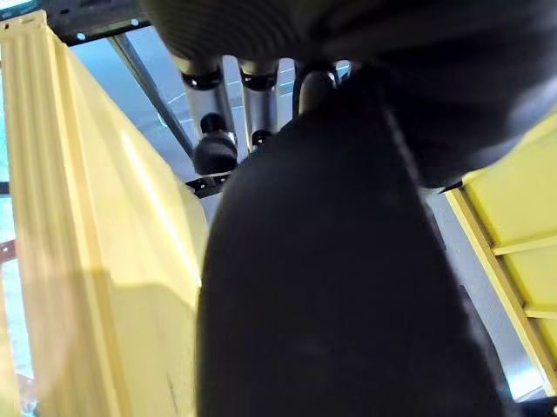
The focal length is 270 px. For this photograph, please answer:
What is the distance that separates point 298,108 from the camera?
0.285ft

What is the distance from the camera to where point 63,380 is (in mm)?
112

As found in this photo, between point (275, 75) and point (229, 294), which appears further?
point (275, 75)

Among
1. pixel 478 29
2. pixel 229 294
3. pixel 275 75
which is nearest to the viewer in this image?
pixel 478 29

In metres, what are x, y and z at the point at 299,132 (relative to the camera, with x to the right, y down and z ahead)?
(0.004, -0.022, 0.065)

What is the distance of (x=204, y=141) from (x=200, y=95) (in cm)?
1.8

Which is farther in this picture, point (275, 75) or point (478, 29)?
point (275, 75)

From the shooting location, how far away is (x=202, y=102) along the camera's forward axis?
4.10 inches

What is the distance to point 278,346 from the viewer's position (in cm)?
6.3

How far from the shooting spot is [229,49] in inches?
2.41

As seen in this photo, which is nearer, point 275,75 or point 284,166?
point 284,166

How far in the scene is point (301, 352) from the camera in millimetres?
62

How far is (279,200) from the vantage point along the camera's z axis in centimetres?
6.3

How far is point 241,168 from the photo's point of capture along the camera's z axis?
0.076m

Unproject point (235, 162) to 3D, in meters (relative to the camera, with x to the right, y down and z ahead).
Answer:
(-0.021, -0.026, 0.115)

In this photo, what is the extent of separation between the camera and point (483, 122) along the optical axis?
53mm

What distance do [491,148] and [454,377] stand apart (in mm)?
49

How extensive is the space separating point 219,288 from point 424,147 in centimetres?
5.9

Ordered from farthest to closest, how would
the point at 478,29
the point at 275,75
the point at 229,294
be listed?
the point at 275,75 → the point at 229,294 → the point at 478,29

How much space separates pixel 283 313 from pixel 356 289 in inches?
0.78

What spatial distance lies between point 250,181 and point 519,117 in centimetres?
5.9

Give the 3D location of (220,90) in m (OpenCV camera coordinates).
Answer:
(-0.024, -0.051, 0.104)

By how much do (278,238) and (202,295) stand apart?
0.028 meters
